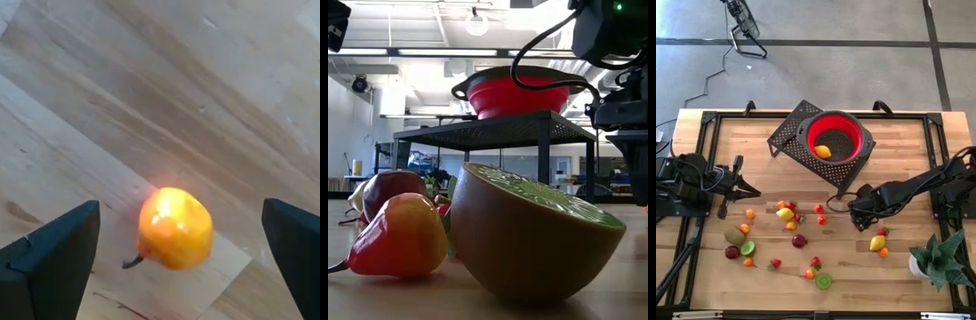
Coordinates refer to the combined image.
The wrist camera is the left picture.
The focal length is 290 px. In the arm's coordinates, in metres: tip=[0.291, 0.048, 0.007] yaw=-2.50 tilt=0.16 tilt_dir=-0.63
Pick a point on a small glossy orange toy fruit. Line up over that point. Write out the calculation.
Small glossy orange toy fruit: pixel (175, 227)
Spot straight below the gripper: (188, 210)
Error right in the picture ≈ -0.004 m
Error up in the picture ≈ -0.004 m
Picture right, in the arm's axes = (cos(yaw), sin(yaw)) = (cos(-2.50), sin(-2.50)) = (-0.801, -0.598)
Picture up, in the arm's axes = (-sin(yaw), cos(yaw)) = (0.598, -0.801)
Move = error right * picture right + error up * picture up = -0.004 * (-0.801, -0.598) + (-0.004) * (0.598, -0.801) = (0.001, 0.006) m
New position = tip + move = (0.291, 0.048) + (0.001, 0.006) = (0.292, 0.054) m
Length of the move = sqrt(0.001^2 + 0.006^2) = 0.006 m
Lined up to begin with (within 0.02 m)? 0.006 < 0.02, so yes
